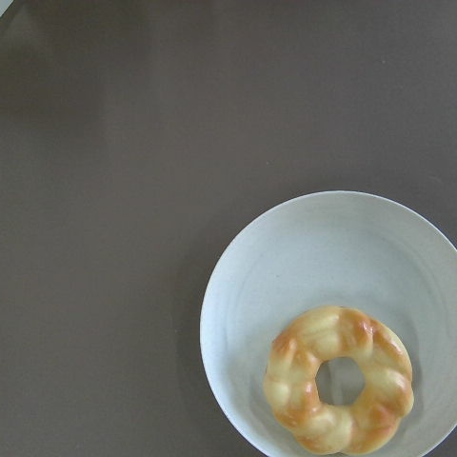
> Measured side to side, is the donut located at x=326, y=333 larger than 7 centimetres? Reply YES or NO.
YES.
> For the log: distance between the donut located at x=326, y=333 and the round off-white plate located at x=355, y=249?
7.1 centimetres.
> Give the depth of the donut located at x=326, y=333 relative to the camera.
31.2 centimetres.
